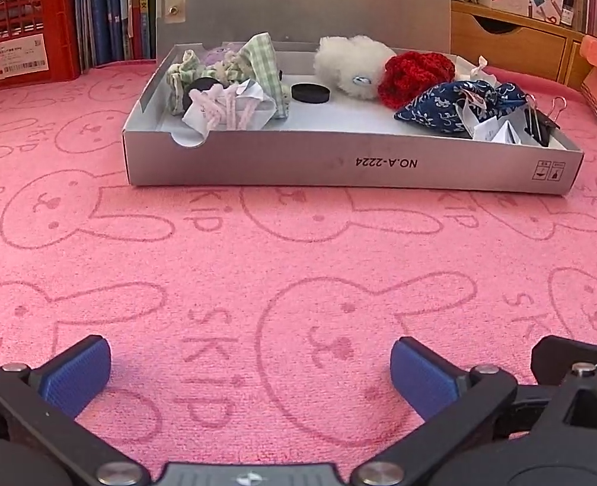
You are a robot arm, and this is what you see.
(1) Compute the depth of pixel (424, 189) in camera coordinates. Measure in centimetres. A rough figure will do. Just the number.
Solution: 26
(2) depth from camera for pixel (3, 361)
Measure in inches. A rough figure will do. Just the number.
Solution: 6
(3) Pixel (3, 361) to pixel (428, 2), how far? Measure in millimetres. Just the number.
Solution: 492
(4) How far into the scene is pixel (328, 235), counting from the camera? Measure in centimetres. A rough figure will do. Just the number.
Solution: 22
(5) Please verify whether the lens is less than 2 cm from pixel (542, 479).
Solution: No.
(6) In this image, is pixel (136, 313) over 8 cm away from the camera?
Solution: Yes.
